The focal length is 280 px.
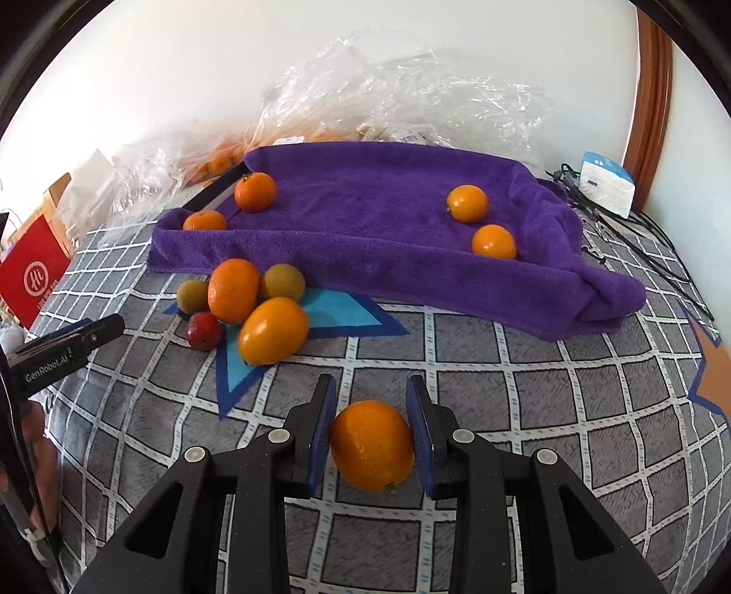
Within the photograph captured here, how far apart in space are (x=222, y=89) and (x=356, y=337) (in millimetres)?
526

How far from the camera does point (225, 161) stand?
1.169ft

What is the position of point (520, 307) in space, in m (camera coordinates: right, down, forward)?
(0.086, -0.002, 0.147)

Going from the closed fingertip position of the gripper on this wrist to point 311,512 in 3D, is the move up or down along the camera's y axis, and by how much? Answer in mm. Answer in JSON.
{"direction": "down", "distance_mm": 48}

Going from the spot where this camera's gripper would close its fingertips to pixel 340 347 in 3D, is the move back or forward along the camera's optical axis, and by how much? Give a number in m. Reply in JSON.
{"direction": "forward", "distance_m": 0.024}

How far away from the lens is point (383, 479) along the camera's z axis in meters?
0.086

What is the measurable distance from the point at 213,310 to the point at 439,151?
10.92 inches

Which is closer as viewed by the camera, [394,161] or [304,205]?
[304,205]

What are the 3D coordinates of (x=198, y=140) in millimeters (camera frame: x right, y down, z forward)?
(-273, -269, 322)

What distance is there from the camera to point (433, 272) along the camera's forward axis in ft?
0.499

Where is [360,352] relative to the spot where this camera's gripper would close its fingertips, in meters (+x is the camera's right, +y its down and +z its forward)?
(-0.007, -0.015, 0.021)

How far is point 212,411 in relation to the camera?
0.405 feet

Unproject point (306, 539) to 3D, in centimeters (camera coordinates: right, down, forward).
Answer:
(-2.7, 9.4, 8.5)

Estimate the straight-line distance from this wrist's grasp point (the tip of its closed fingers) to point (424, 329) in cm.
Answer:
4.9

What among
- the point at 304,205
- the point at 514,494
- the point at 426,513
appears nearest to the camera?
the point at 514,494

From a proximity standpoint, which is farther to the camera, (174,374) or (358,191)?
(358,191)

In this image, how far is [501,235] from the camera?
169 mm

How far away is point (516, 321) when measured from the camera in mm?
152

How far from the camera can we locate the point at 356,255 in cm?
15.7

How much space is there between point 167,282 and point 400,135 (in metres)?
0.308

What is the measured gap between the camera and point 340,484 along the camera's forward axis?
0.337ft

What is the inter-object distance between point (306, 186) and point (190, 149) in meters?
0.230

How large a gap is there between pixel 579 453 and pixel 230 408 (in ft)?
0.594

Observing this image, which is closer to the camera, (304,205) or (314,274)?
(314,274)

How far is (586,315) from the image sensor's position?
0.137 metres

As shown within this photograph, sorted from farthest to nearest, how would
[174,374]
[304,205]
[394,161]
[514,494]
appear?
[394,161] > [304,205] > [174,374] > [514,494]

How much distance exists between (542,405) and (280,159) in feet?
1.193
